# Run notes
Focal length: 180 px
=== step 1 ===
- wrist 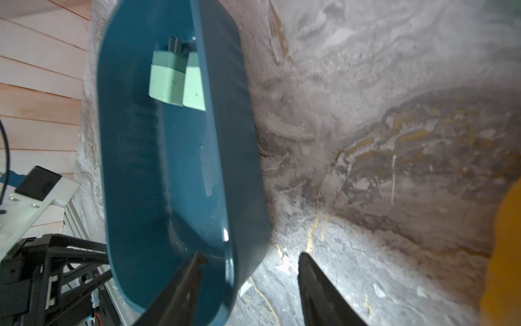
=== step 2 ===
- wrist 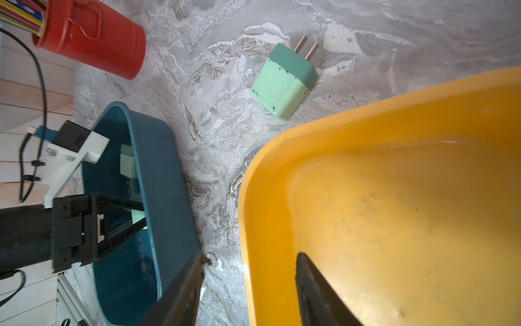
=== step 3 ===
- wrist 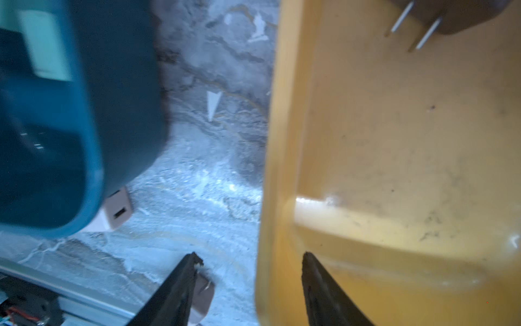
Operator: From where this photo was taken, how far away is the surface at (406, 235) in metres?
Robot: 0.122
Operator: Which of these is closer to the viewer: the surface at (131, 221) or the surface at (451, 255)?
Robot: surface at (451, 255)
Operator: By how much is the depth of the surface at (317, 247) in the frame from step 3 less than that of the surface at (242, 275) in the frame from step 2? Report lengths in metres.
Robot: 0.064
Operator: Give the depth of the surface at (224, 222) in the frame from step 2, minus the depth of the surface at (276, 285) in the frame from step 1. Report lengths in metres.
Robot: 0.067
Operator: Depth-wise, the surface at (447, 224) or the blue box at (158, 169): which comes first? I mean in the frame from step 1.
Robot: surface at (447, 224)
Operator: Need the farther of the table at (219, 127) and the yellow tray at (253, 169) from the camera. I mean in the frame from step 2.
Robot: table
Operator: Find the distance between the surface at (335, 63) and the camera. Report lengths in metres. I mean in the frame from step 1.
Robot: 0.120
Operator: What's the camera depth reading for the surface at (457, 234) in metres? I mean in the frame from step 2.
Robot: 0.112
